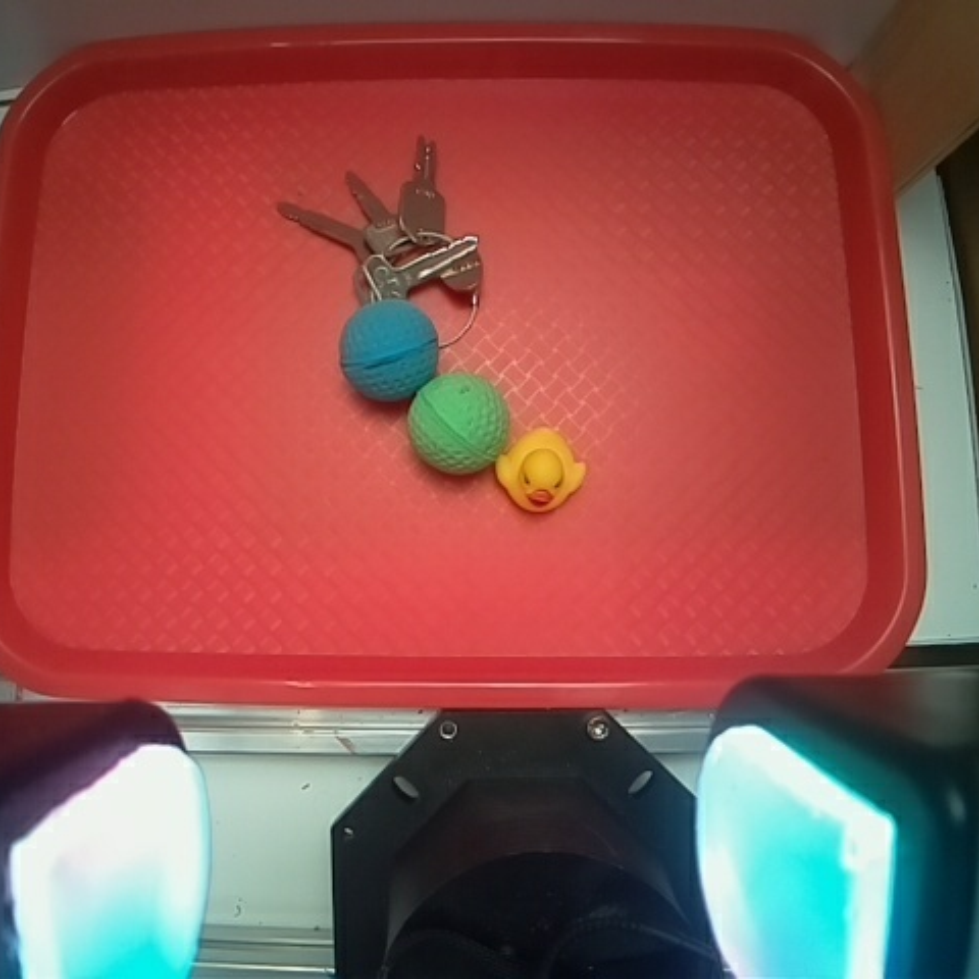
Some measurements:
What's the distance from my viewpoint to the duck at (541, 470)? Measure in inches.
Around 10.2 in.
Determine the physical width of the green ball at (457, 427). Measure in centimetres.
roughly 3.9 cm
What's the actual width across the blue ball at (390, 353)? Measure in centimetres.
roughly 3.7 cm
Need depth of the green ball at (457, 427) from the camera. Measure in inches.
It's roughly 10.1 in from the lens.
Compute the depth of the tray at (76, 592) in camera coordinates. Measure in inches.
Maybe 11.3 in.
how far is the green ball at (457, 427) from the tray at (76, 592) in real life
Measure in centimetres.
Around 18.0 cm, point to point.
